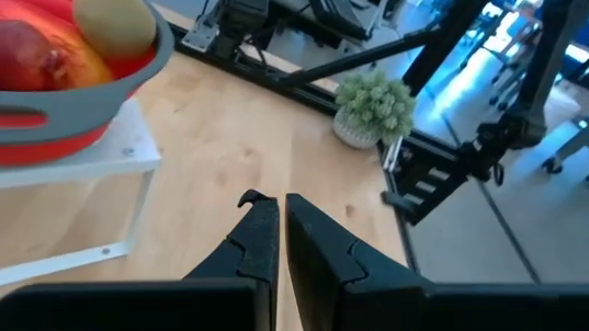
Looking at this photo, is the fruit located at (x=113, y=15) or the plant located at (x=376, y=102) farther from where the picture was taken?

plant

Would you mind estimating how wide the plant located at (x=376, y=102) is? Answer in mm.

98

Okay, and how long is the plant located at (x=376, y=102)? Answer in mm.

138

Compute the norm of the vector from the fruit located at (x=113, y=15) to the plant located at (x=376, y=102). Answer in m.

0.475

